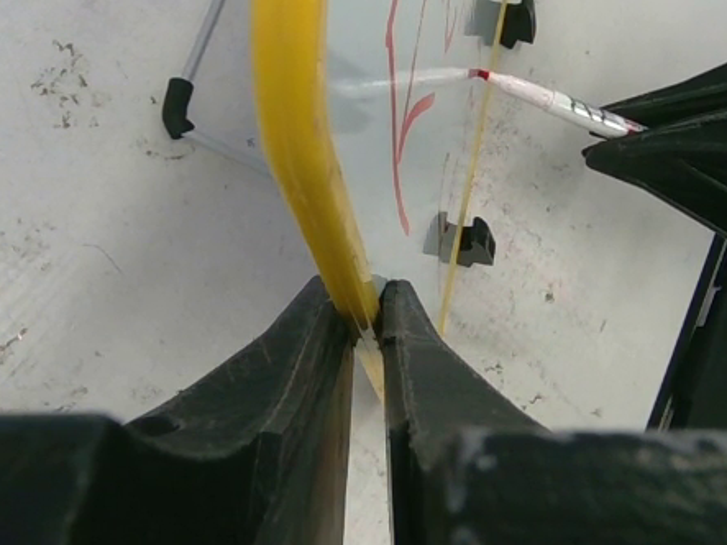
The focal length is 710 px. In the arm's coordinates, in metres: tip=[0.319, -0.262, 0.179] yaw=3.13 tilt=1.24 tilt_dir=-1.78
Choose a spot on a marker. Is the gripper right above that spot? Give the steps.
Marker: at (558, 104)
Where the gripper would land: (170, 358)
Offset right in the image ≈ 0.130 m
Offset up in the image ≈ 0.107 m
Image right, in the arm's axes = (cos(yaw), sin(yaw)) = (cos(3.13), sin(3.13)) = (-1.000, 0.012)
Image up, in the arm's axes = (-sin(yaw), cos(yaw)) = (-0.012, -1.000)
Move = offset right · image right + offset up · image up = 0.130 · (-1.000, 0.012) + 0.107 · (-0.012, -1.000) = (-0.131, -0.105) m
Goal = tip + move = (0.319, -0.262) + (-0.131, -0.105) = (0.188, -0.367) m
Distance to move = √((-0.131)² + (-0.105)²) = 0.168 m
Lined up (within 0.02 m)? 0.168 ≥ 0.02, so no
